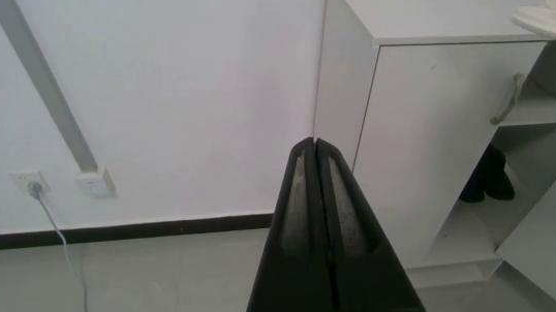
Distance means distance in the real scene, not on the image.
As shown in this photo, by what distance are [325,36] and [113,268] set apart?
0.952 meters

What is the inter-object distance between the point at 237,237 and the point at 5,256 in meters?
0.747

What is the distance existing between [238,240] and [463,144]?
31.01 inches

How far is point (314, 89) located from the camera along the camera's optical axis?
843mm

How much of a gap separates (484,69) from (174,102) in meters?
0.646

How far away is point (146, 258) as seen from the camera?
1.112 meters

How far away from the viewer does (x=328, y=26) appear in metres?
0.688

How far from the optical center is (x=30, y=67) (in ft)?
2.370

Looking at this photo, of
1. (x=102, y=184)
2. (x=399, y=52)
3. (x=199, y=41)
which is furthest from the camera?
(x=102, y=184)

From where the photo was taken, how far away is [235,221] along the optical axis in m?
1.153

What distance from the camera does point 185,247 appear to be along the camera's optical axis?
1.139 meters

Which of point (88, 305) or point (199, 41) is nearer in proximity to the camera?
point (199, 41)

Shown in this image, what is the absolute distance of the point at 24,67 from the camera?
0.731 meters

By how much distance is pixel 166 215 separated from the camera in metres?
1.110

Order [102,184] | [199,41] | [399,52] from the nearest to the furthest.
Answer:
[399,52], [199,41], [102,184]

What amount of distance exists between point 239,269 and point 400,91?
808 millimetres

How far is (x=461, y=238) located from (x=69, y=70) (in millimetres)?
1134

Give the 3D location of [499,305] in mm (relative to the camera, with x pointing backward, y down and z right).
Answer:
(-1031, 469, 696)

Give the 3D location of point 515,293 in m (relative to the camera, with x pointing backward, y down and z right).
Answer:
(-1.054, 0.444, 0.762)

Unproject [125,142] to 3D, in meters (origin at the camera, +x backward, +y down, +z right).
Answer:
(-0.891, -0.036, -0.394)

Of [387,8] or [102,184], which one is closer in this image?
[387,8]

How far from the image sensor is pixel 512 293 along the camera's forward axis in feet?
3.458
